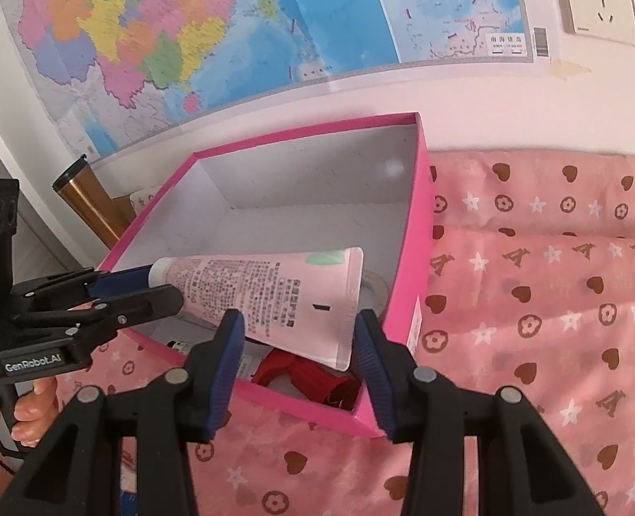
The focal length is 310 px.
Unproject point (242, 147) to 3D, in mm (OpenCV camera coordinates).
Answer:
(-88, -129, 333)

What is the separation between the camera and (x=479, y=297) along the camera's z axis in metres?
0.229

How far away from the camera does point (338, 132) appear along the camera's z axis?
27.8cm

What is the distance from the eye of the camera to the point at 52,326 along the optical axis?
0.110 meters

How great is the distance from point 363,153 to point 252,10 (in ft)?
0.632

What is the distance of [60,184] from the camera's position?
37.3 cm

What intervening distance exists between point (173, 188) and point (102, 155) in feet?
1.196

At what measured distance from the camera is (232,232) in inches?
15.61

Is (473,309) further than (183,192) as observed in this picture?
No

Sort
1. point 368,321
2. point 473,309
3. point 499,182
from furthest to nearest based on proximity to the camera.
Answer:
point 499,182 > point 473,309 > point 368,321

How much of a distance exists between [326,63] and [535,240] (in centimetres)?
26.9

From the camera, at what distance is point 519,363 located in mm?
178

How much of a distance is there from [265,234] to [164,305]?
224 mm

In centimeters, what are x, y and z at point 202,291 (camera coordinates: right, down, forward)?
(-6.2, 1.9, 15.5)

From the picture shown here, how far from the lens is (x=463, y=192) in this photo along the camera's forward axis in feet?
0.916

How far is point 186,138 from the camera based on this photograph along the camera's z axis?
0.402m

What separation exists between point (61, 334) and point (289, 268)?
11.3 centimetres

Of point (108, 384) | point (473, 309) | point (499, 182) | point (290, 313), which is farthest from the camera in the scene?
point (108, 384)

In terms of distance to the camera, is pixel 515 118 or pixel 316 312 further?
pixel 515 118

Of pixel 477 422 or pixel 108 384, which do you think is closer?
pixel 477 422

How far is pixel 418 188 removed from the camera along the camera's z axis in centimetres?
18.9

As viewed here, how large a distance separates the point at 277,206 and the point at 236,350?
0.315 metres

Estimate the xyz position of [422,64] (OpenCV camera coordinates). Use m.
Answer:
(0.100, -0.176, 0.228)
